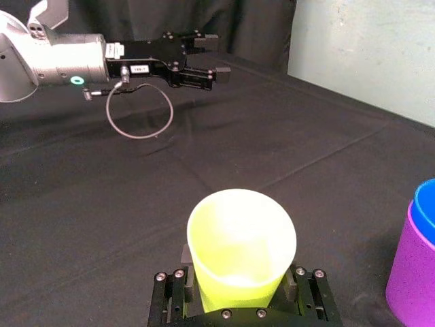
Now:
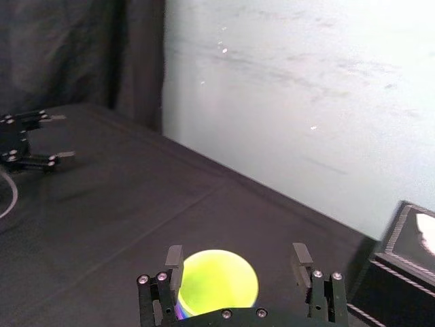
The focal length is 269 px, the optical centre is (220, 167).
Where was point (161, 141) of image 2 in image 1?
[297, 83]
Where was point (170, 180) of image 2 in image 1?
[318, 119]
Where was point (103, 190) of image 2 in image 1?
[245, 123]
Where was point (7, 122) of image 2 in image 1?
[168, 37]
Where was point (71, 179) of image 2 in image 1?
[212, 112]
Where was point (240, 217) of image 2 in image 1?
[421, 162]
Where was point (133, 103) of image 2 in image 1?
[259, 52]
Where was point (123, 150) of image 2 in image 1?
[258, 90]
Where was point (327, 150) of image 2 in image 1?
out of view
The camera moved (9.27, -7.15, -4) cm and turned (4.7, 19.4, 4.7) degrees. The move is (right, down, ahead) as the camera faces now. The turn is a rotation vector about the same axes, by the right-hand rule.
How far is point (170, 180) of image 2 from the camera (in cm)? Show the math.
Same point in image 1: (318, 119)
Lens distortion: small
Without the rotation = (318, 119) rotated by (-4.7, -19.4, -4.7) degrees = (219, 140)
Disparity in x = 219 - 170 = 49 px
Pixels from centre = 219 - 220 = -1 px
Depth = (focal length * move right - pixels from centre * move ahead) / disparity = (269 * 9.27 - (-1) * (-4)) / 49 = (2493.63 - 4) / 49 = 2489.63 / 49 = 50.8 cm
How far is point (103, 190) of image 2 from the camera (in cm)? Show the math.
Same point in image 1: (245, 123)
Lens distortion: small
Without the rotation = (245, 123) rotated by (-4.7, -19.4, -4.7) degrees = (150, 147)
Disparity in x = 150 - 103 = 47 px
Pixels from centre = 150 - 220 = -70 px
Depth = (focal length * move right - pixels from centre * move ahead) / disparity = (269 * 9.27 - (-70) * (-4)) / 47 = (2493.63 - 280) / 47 = 2213.63 / 47 = 47.1 cm
